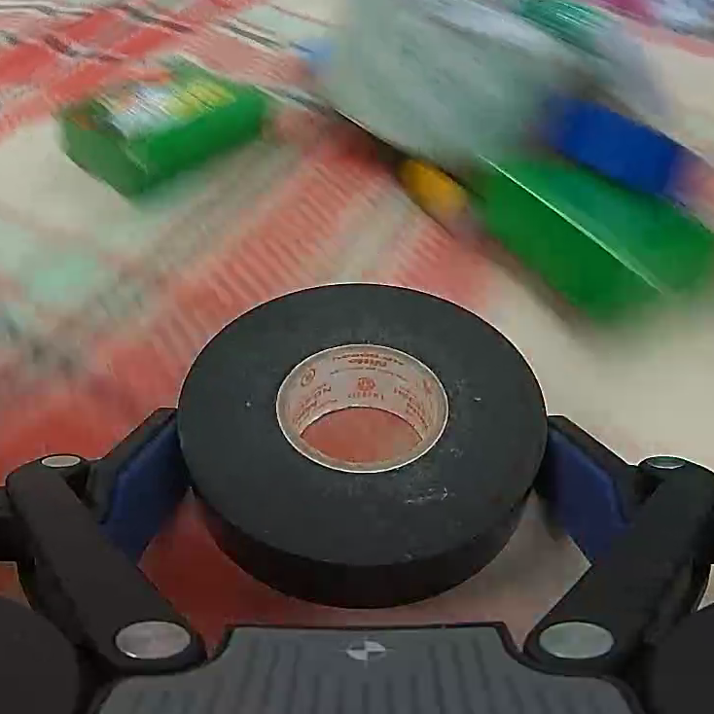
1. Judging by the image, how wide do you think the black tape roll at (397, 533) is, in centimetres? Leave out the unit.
5.6
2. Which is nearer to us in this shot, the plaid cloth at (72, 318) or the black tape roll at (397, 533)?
black tape roll
